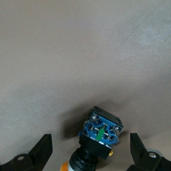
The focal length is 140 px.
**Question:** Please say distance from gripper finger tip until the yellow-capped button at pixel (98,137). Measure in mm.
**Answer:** About 32 mm.

